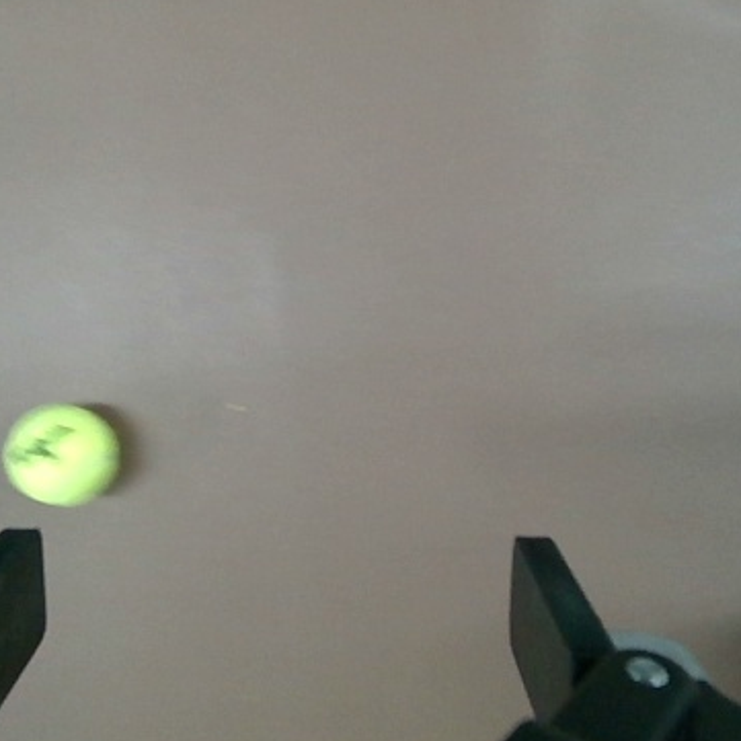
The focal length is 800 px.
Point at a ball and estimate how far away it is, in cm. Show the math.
Pixel: (60, 454)
Endpoints: (3, 455), (120, 455)
Span in pixels = 120 - 3 = 117 px
Physical span ≈ 7.7 cm
Distance = focal length * physical span / span in pixels = 800 * 7.7 / 117 = 52.6 cm
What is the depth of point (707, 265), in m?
0.545
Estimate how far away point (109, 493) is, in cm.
58.5
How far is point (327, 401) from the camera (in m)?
0.570
